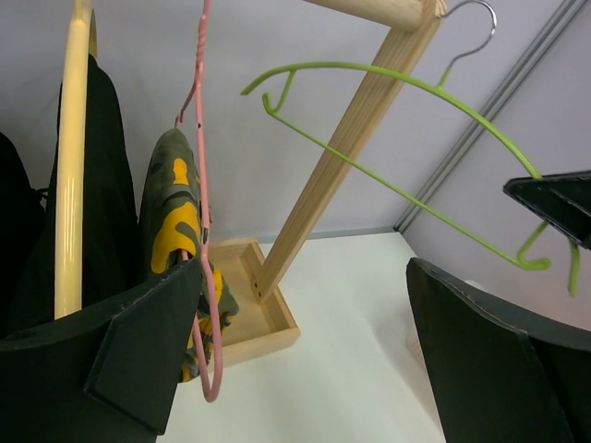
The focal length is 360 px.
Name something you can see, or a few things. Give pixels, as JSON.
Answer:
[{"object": "green hanger", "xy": [424, 85]}, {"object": "camouflage garment", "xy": [175, 231]}, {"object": "pink hanger", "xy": [203, 185]}]

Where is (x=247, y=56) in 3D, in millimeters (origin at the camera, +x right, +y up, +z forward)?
(-79, 247, 536)

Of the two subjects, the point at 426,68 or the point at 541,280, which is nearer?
the point at 426,68

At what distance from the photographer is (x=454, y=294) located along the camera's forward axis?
0.337ft

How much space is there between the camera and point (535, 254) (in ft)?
2.637

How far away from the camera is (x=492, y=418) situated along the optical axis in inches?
3.25

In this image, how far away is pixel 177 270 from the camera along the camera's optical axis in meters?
0.128

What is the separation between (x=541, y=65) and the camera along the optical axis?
2.546 feet

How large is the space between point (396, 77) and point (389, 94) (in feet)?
0.101

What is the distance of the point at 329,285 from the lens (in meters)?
0.832

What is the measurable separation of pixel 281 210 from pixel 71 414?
77.6 cm

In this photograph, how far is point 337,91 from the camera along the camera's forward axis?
65.5 centimetres

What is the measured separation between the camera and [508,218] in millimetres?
852

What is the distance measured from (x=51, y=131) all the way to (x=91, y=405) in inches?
21.22

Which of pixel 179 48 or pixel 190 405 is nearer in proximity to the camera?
pixel 179 48

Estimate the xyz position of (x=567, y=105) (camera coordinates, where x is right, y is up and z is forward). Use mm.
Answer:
(555, 242, 740)

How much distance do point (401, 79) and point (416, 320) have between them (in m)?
0.298

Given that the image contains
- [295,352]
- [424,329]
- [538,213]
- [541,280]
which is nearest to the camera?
[424,329]
